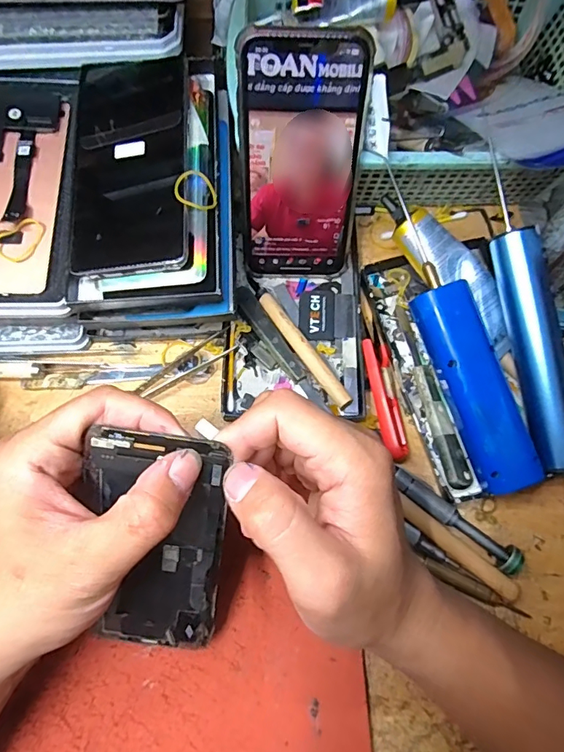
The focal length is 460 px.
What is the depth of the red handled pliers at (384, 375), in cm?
32.2
